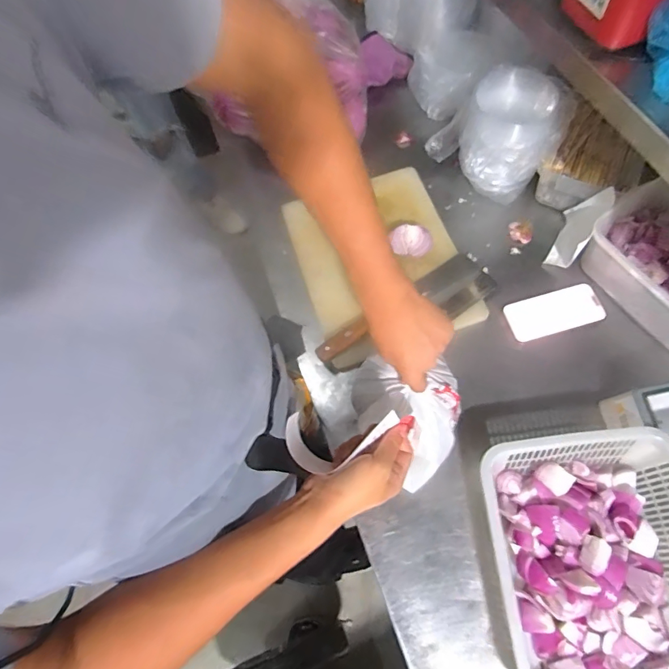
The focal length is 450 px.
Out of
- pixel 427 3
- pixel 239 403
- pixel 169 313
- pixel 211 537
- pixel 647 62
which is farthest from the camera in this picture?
pixel 427 3

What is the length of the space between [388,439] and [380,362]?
0.15 metres

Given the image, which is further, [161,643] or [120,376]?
[161,643]

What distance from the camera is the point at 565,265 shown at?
29.57 inches

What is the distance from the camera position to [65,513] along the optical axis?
0.25 metres

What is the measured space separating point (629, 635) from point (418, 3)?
1.15m

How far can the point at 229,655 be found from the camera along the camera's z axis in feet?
3.85

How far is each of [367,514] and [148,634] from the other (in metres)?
0.33

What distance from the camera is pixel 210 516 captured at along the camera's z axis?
1.347 ft

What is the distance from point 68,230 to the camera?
222 mm

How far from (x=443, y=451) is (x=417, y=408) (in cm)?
7.5

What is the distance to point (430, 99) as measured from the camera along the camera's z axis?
92.4 centimetres

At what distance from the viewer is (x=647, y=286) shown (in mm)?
642

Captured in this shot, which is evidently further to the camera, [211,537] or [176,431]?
[211,537]

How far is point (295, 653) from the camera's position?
3.378 ft

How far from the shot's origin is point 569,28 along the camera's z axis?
0.55 metres

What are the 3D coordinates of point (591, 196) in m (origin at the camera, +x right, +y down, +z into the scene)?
(0.439, -0.233, 0.736)

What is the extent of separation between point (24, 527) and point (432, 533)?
511 millimetres

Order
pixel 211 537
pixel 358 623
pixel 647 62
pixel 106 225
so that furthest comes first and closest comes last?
pixel 358 623
pixel 647 62
pixel 211 537
pixel 106 225

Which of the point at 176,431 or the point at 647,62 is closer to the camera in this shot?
the point at 176,431

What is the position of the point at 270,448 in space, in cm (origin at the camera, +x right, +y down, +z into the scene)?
(-6.1, 11.4, 45.1)

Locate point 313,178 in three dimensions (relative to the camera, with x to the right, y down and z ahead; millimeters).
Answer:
(-16, -136, 404)

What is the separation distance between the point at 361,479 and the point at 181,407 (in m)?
0.22
